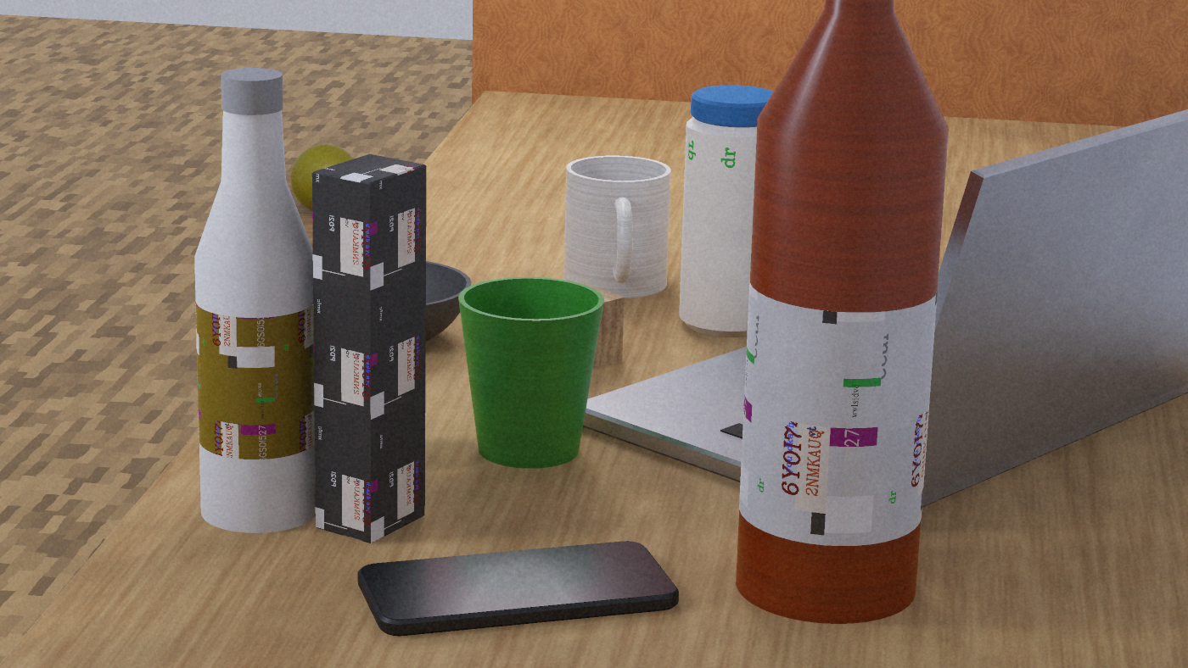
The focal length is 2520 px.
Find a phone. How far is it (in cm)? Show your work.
Location: (515, 587)
Edges: (366, 601), (666, 574)
Span in pixels = √((666 - 366)² + (601 - 574)²) = 301 px
Physical span ≈ 14.7 cm
Depth = focal length × physical span / span in pixels = 2520 × 14.7 / 301 = 123.1 cm
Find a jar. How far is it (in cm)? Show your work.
Location: (719, 208)
Edges: (705, 334), (732, 84)
Span in pixels = √((732 - 705)² + (334 - 84)²) = 251 px
Physical span ≈ 15.8 cm
Depth = focal length × physical span / span in pixels = 2520 × 15.8 / 251 = 158.6 cm
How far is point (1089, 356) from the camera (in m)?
1.40
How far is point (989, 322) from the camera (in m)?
1.29
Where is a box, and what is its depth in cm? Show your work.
Location: (369, 345)
Edges: (369, 154), (369, 542)
Span in pixels = 542 - 154 = 388 px
Physical span ≈ 19.5 cm
Depth = focal length × physical span / span in pixels = 2520 × 19.5 / 388 = 126.6 cm
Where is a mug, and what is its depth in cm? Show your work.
Location: (618, 224)
Edges: (565, 225), (668, 228)
Span in pixels = √((668 - 565)² + (228 - 225)²) = 103 px
Physical span ≈ 6.8 cm
Depth = focal length × physical span / span in pixels = 2520 × 6.8 / 103 = 166.4 cm
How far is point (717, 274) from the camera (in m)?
1.59
